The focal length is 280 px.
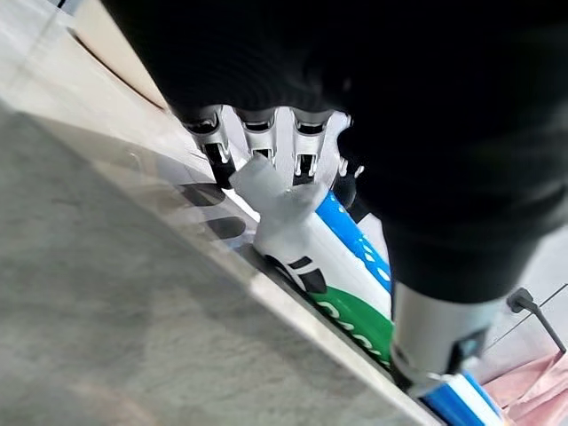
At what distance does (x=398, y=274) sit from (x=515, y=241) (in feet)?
0.093

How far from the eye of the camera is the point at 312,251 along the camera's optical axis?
0.111 metres

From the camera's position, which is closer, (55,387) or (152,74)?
(152,74)

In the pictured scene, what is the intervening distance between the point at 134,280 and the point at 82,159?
43 millimetres

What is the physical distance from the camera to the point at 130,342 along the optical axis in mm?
107

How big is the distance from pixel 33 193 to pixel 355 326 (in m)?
0.127

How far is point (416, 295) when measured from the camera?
7.7 cm

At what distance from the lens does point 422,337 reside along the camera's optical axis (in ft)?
0.285

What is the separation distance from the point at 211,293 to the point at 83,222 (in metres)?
0.048

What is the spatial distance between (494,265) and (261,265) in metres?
0.077

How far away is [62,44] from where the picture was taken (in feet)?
0.455

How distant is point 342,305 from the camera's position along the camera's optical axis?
0.389ft

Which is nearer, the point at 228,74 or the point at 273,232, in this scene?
the point at 228,74

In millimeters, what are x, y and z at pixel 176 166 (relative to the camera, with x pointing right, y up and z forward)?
(-50, 29, 122)

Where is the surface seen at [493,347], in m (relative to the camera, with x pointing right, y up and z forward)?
(0.546, -0.310, 0.733)

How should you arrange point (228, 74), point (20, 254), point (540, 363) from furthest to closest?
point (540, 363) > point (20, 254) > point (228, 74)

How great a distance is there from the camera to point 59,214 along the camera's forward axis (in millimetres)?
88

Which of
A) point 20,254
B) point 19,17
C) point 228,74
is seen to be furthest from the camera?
point 19,17

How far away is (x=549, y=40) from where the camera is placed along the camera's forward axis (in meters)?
0.035

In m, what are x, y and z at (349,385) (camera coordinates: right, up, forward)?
(0.028, -0.070, 0.125)

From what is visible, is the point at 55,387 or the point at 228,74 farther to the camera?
the point at 55,387

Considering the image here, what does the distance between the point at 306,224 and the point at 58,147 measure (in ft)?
0.271

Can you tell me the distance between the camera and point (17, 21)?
0.372ft
